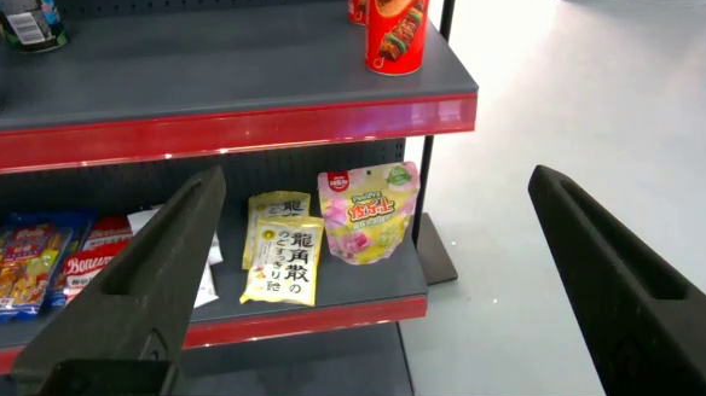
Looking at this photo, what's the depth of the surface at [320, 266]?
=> 30.9in
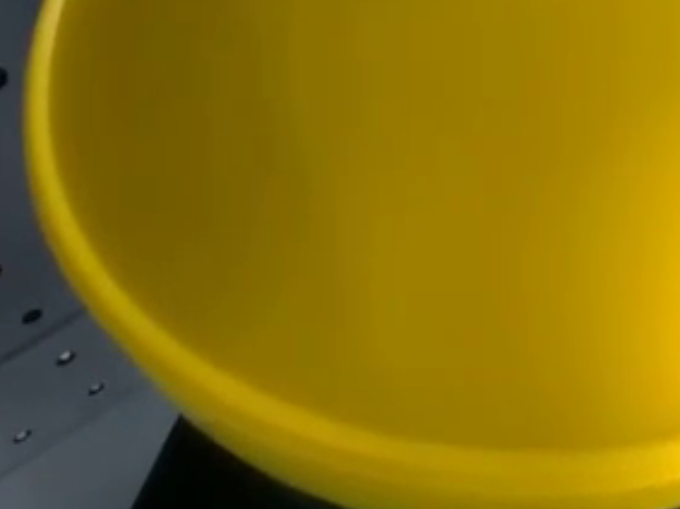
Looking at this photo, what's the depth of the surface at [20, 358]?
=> 9.6in
